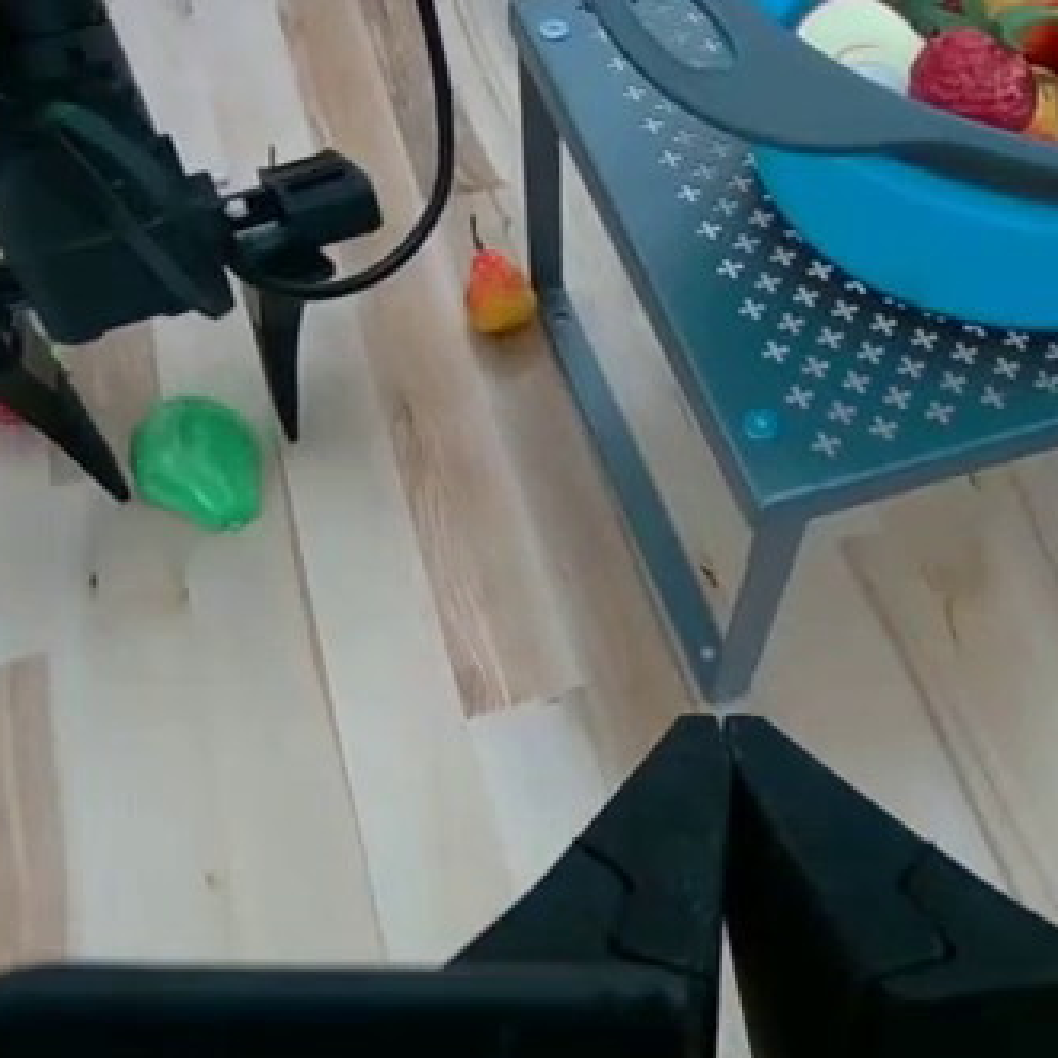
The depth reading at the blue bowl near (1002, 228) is 0.22 meters.
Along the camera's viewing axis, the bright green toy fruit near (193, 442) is 0.39 meters out.
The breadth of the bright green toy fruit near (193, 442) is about 0.05 meters.
